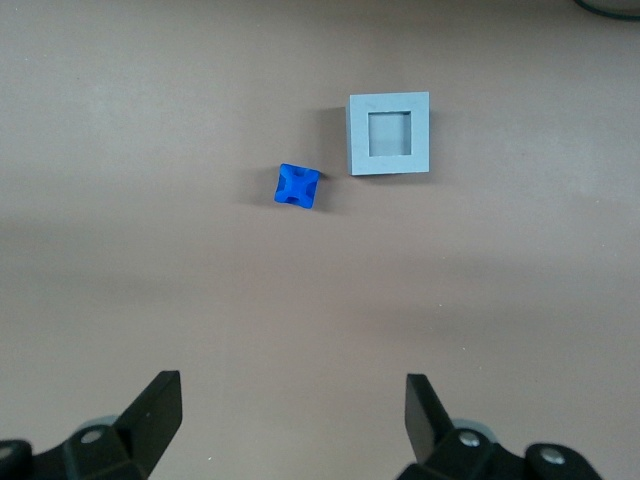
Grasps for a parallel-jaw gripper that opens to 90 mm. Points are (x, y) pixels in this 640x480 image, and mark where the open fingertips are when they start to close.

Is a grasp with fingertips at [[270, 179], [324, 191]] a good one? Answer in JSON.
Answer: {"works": true}

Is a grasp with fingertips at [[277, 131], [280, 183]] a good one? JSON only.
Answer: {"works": false, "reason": "finger_hits_object"}

